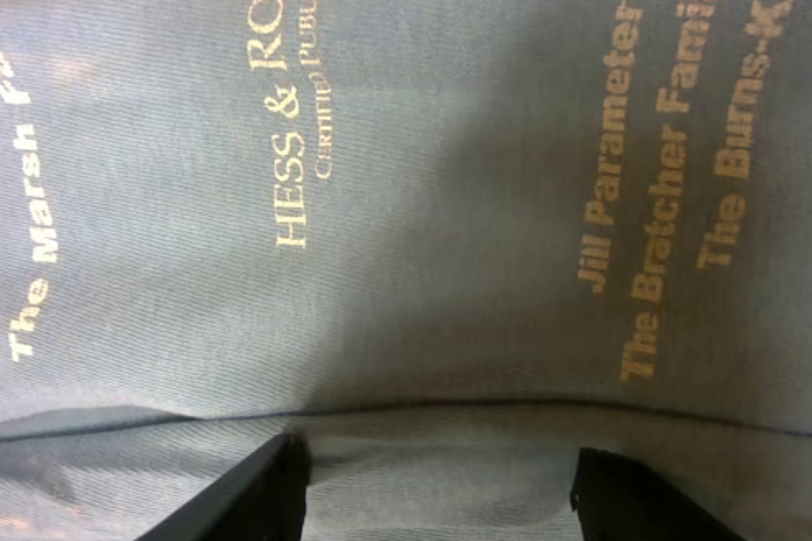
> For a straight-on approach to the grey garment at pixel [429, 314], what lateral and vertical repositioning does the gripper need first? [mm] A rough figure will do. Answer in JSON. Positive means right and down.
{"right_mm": -2, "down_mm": -24}
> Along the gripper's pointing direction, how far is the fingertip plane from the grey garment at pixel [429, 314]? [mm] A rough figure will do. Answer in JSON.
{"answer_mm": 12}
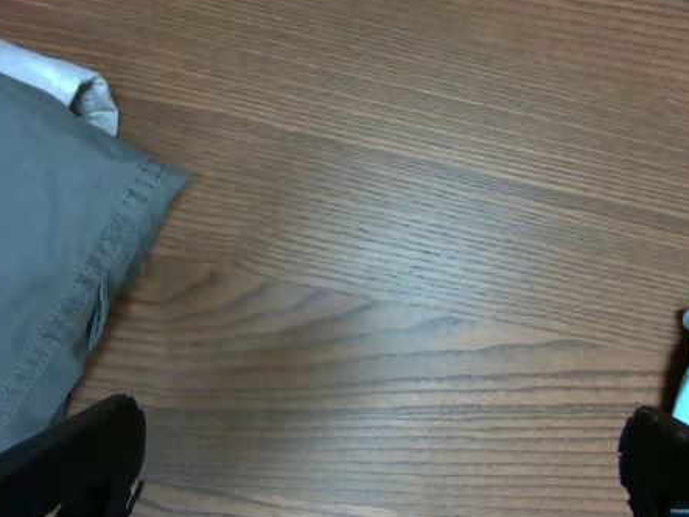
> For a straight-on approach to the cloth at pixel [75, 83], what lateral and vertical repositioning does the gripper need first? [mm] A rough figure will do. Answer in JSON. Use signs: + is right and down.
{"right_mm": -152, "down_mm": -36}
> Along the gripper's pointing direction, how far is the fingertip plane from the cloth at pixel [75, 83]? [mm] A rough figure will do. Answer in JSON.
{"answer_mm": 184}
